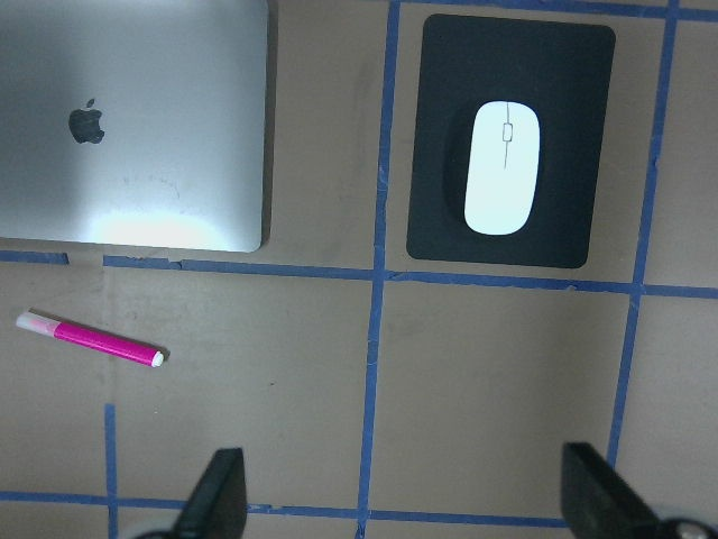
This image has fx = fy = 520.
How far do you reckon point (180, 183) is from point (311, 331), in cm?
17.6 cm
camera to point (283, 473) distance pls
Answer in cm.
50.7 cm
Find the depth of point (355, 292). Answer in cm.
47.9 cm
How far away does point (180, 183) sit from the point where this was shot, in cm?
45.4 cm
